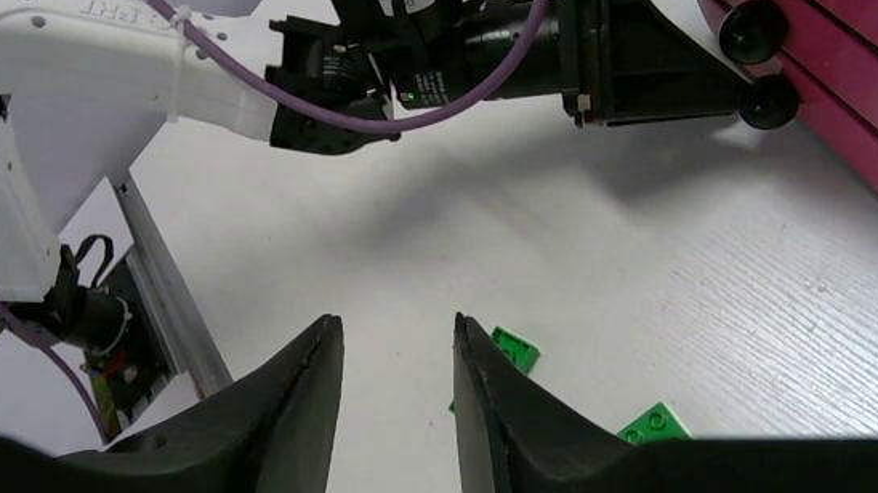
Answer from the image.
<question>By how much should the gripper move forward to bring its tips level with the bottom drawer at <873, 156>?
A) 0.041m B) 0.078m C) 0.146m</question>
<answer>C</answer>
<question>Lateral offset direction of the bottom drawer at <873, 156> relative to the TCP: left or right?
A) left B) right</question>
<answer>B</answer>
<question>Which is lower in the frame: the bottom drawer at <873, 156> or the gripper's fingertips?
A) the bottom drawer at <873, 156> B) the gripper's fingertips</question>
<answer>B</answer>
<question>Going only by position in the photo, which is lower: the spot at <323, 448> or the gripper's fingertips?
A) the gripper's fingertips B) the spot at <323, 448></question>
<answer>B</answer>
